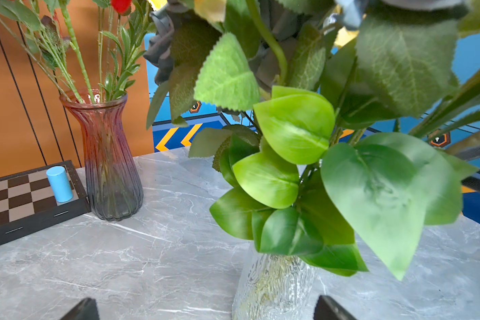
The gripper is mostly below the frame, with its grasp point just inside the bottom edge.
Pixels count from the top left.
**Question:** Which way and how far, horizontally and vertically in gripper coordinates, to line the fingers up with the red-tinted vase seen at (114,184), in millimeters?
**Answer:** Left by 169 mm / down by 105 mm

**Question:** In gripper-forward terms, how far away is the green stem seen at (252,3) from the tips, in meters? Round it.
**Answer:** 0.07 m

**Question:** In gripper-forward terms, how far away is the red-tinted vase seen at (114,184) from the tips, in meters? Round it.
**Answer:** 0.30 m

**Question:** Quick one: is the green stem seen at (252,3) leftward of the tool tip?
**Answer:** No

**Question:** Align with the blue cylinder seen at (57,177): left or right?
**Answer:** Left

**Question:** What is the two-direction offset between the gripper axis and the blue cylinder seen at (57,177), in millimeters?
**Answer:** Left by 263 mm / down by 88 mm

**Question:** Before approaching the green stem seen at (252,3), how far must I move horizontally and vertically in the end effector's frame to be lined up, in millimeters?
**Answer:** Right by 21 mm / up by 110 mm

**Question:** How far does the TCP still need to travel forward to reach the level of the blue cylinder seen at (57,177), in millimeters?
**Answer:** 295 mm

